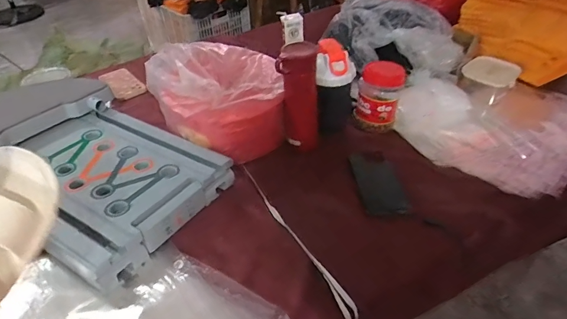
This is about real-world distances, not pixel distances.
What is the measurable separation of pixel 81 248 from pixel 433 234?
22.47 inches

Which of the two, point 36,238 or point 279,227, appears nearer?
point 36,238

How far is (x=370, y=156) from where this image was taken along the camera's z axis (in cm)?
85.8

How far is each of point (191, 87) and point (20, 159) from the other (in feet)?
1.236

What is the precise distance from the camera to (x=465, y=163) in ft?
2.666

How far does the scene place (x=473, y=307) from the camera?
1340 millimetres

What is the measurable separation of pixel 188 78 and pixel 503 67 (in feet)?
3.033

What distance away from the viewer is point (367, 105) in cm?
86.9

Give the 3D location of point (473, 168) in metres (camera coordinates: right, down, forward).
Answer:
(0.402, 0.018, 0.806)

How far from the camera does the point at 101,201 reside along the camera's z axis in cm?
63.7

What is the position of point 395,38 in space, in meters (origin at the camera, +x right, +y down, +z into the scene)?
(0.321, -0.346, 1.096)

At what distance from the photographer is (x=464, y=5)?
1.307 m

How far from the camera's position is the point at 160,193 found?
0.657 metres

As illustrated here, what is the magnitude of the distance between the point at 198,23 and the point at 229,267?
241.1cm

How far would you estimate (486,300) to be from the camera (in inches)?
52.28

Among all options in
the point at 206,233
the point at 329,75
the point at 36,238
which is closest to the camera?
the point at 36,238

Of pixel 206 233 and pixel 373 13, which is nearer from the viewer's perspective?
pixel 206 233

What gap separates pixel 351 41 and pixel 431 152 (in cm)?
44.4

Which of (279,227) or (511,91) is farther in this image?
(511,91)

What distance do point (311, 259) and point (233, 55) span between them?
506 millimetres

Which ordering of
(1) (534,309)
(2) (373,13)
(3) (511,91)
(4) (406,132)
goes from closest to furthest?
1. (4) (406,132)
2. (3) (511,91)
3. (2) (373,13)
4. (1) (534,309)

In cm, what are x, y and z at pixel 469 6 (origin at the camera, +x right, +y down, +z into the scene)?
(62.6, -51.4, 128.8)

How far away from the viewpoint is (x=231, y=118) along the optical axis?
2.784 ft
